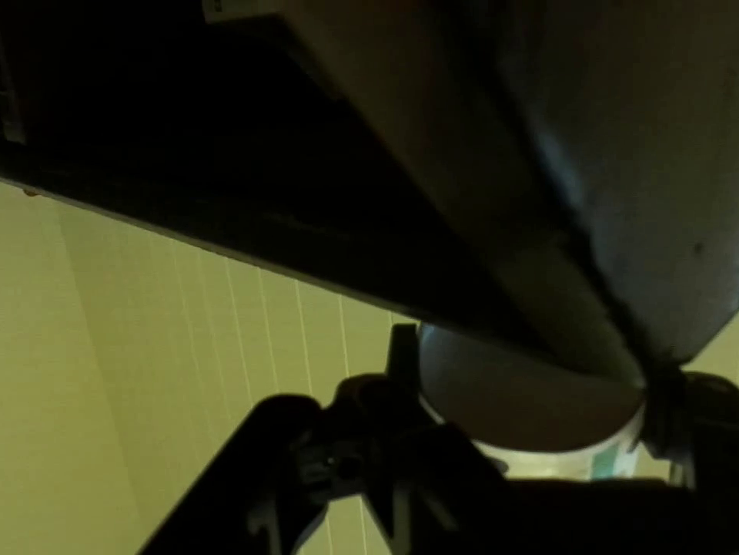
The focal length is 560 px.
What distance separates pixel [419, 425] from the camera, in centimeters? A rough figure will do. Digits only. 10
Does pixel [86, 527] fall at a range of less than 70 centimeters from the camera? no
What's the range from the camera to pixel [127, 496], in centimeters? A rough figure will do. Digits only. 152
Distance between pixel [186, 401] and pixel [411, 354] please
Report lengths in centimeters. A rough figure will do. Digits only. 103
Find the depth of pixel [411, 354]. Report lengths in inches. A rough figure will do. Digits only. 6
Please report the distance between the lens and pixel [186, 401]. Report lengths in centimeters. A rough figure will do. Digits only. 109
